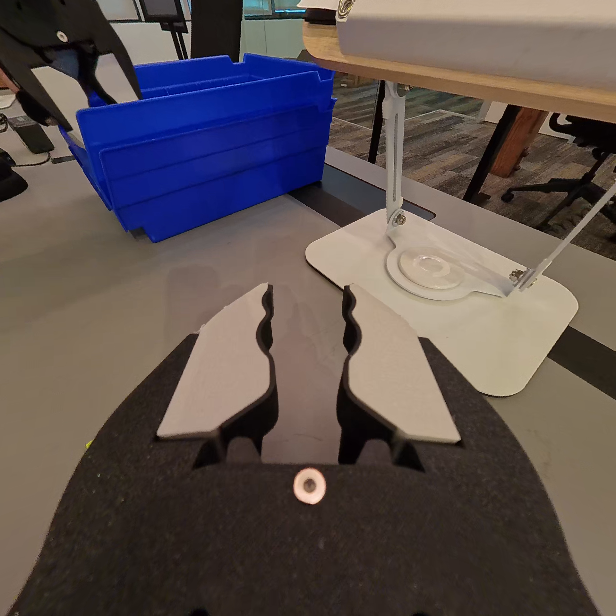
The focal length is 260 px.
Q: Work out how far the wooden-edged platform at (466, 89) is from the camera's viewpoint. Use inches.
A: 5.4 inches.
Q: Is it point (22, 83) or point (285, 71) that's closer to the camera?
A: Point (22, 83).
Q: I want to know how far point (574, 54) is from the camera. Use inches.
A: 4.0 inches.
Q: what's the real distance point (285, 71) to the wooden-edged platform at (466, 89)
Use inches.
A: 13.5 inches.
Q: Of point (310, 29) and point (160, 150), which one is farther from the camera?
A: Point (160, 150).
Q: What's the camera depth reading for point (283, 130), in inches?
A: 12.3 inches.
Q: Estimate the true distance between point (574, 54) and point (160, 150). Use inches.
A: 11.3 inches.
